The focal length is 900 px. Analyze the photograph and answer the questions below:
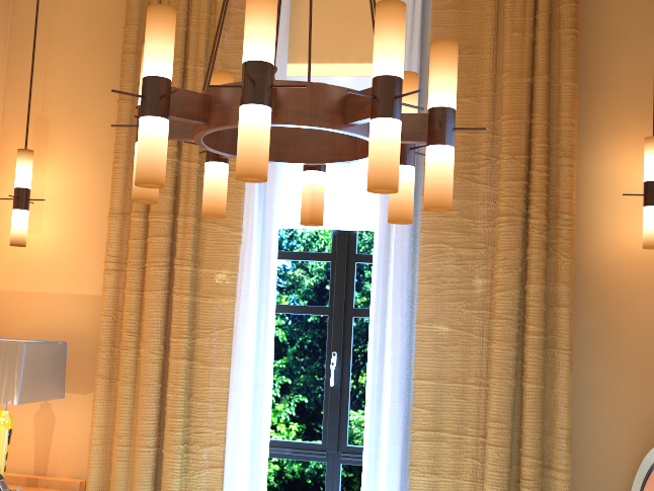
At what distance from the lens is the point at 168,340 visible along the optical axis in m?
4.70

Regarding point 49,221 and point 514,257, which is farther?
point 49,221

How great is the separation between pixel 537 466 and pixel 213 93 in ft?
8.39

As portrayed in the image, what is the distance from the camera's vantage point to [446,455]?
4.43 meters

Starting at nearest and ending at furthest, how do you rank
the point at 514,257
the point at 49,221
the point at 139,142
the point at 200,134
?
the point at 139,142 < the point at 200,134 < the point at 514,257 < the point at 49,221

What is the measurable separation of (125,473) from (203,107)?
2.56 meters

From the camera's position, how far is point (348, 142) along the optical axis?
3.10 metres

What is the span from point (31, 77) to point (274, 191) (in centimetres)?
151

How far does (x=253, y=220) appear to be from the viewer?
4.67m

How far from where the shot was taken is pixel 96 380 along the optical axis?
15.3 ft

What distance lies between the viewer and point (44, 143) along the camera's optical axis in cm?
507

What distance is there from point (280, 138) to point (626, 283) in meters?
2.19

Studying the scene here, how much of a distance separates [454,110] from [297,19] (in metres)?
2.34

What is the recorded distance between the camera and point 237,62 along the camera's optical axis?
4775mm

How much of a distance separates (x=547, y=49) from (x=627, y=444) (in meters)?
1.98

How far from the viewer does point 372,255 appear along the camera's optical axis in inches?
196

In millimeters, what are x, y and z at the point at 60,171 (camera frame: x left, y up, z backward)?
(1516, 420, -5037)

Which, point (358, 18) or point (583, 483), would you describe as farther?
point (358, 18)

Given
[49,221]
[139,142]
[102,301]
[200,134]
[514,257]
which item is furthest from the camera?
[49,221]

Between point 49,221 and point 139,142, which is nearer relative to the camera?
point 139,142

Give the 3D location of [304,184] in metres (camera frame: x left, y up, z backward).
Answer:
(0.09, 0.23, -3.33)

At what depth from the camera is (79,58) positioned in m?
5.09

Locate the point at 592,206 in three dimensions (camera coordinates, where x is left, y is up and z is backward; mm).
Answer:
(-1333, 199, -4579)
